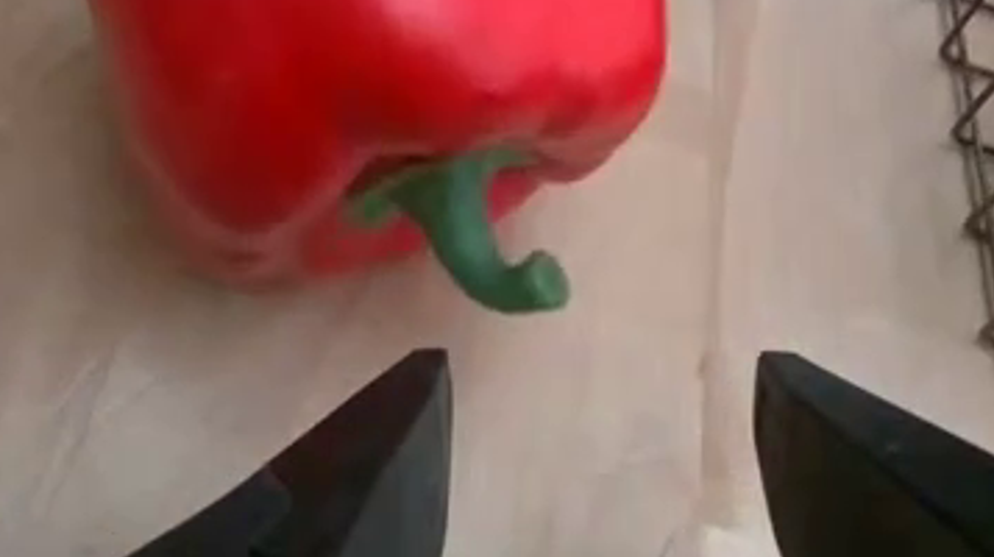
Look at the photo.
| the green stem at <458, 235> distance along gripper axis | 1.0 centimetres |
| fingers-to-green stem at <458, 235> vertical offset, gripper frame | 1.6 centimetres up |
| the green stem at <458, 235> left-right relation to gripper | left |
